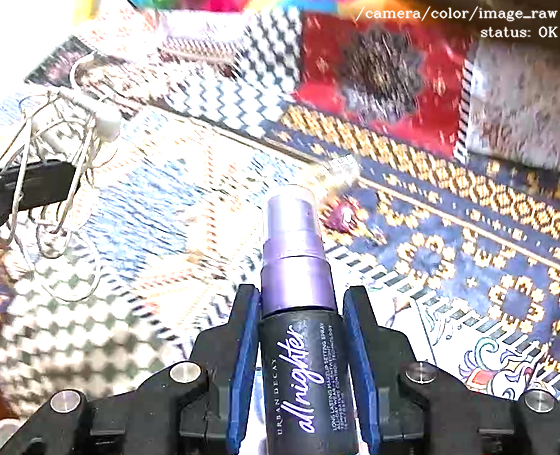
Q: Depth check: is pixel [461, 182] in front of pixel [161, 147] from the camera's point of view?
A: yes
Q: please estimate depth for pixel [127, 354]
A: 0.269 m
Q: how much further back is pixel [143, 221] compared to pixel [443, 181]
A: 0.045 m
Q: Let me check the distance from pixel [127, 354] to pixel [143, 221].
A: 0.120 m
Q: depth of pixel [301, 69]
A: 0.450 m
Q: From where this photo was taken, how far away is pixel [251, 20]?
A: 0.486 m
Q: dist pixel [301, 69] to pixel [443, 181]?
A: 0.246 m
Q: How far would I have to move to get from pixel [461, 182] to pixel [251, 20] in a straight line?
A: 0.368 m
